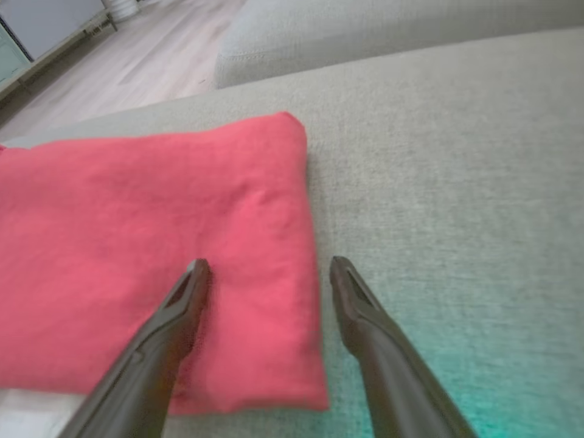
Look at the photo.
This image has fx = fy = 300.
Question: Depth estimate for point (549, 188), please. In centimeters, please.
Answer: I'd estimate 11.9 cm.

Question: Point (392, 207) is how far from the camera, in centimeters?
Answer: About 12.7 cm.

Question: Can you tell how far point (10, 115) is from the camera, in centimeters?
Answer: 170.3 cm from the camera.

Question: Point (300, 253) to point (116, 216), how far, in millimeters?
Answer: Looks like 72 mm.

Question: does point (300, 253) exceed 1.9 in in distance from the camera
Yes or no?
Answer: yes

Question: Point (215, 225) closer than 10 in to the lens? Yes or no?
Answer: yes

